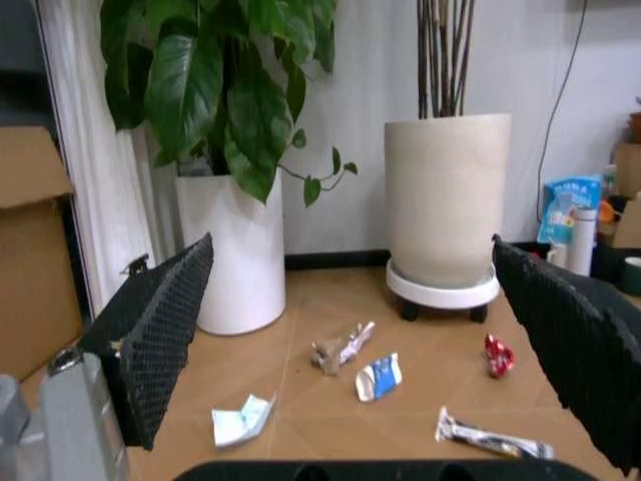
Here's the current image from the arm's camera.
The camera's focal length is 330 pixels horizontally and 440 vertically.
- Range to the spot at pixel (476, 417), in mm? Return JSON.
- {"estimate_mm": 742}
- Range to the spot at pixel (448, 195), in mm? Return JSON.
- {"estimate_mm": 981}
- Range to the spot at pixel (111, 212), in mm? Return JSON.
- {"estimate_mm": 1103}
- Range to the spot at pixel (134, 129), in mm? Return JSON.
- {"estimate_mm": 1114}
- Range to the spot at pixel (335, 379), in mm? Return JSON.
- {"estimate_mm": 892}
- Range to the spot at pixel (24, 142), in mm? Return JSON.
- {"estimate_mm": 992}
